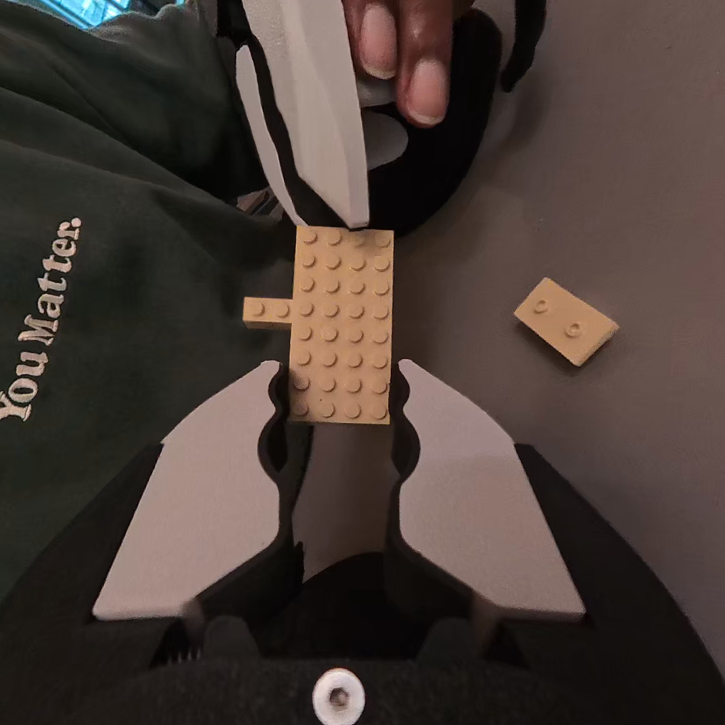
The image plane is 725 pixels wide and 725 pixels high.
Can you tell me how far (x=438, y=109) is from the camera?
0.134 metres

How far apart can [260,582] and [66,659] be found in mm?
27

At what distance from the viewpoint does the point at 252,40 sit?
0.157 m

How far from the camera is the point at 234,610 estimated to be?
0.064 meters

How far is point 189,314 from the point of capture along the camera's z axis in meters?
0.265

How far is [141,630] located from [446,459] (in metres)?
0.061

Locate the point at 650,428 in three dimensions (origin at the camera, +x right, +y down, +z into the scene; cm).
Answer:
(8.3, 2.0, 13.0)

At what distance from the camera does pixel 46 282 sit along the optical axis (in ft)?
0.745

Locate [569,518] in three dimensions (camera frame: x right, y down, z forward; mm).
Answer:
(36, 28, 77)

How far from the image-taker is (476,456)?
9.0cm

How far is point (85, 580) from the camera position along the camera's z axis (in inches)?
2.42

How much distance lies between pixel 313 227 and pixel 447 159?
11.0cm

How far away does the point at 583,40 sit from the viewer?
0.198 metres

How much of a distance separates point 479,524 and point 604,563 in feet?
0.063

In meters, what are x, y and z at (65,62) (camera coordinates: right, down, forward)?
(-0.196, -0.196, 0.291)

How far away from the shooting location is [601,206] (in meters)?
0.165
